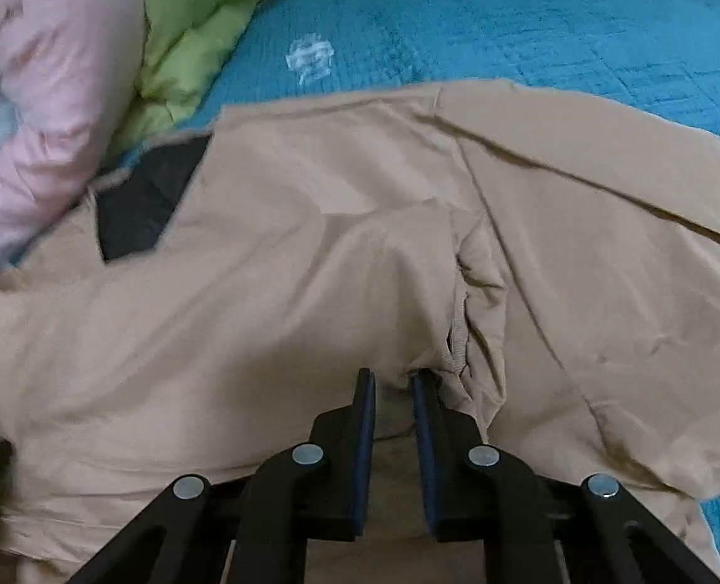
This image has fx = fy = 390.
Q1. Depth to the spot at 108,54, please.
A1. I'd estimate 226 mm.

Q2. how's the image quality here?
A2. it's evenly lit but a bit soft and blurry, especially toward the left side.

Q3. Of the spot at 328,473 and the spot at 205,345, which sits deeper in the scene?
A3. The spot at 205,345, by depth.

Q4. What's the distance from my viewpoint to the point located at 471,316?
A4. I'd estimate 126 mm.

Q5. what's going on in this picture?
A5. a black two-fingered gripper is over a rumpled tan piece of clothing or fabric laid out on a blue textured cover, with pink and green soft items in the top left corner.

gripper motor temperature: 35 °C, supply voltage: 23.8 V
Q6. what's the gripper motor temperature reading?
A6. 35 °c

Q7. Is the camera closer to the spot at 519,192 than to the bed located at 549,27?
A7. Yes

